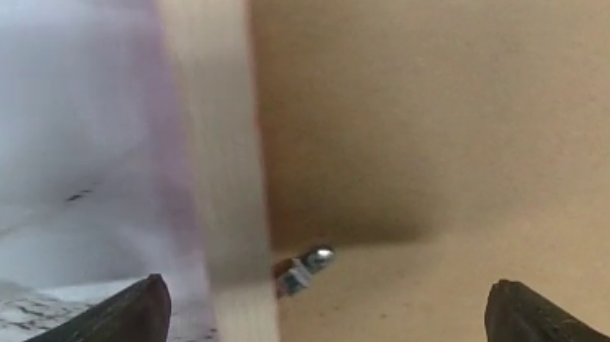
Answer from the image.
### What advance is still needed to bring the fingertips level with the small metal clip at 294,274? Use meters. Roughly is fine. Just the number.
0.01

### Where does the small metal clip at 294,274 sit laterally compared with the fingertips? Use meters. Roughly is fine.
0.01 to the left

